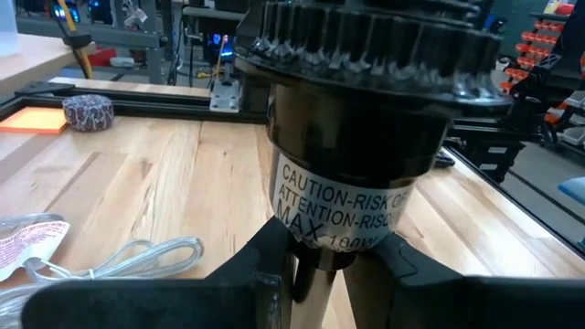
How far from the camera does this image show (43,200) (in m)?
0.248

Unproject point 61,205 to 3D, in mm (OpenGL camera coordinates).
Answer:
(-197, -32, -248)

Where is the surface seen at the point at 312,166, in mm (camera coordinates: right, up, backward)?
(4, 0, -62)

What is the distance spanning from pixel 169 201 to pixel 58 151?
14.1 centimetres

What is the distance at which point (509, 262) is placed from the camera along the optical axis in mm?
276

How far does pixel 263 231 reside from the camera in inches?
3.19

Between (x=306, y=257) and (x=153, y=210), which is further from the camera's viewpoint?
(x=153, y=210)

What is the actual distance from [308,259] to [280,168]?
0.083 feet

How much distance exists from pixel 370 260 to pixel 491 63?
48 mm

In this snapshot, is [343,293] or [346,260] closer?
[346,260]

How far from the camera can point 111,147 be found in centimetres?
32.9

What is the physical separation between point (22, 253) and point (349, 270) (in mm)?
230

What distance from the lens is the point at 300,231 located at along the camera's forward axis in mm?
70

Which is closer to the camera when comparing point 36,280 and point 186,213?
point 36,280

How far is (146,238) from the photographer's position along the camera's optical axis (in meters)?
0.237

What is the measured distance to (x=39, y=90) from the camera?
0.409 meters

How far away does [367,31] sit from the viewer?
0.049 meters
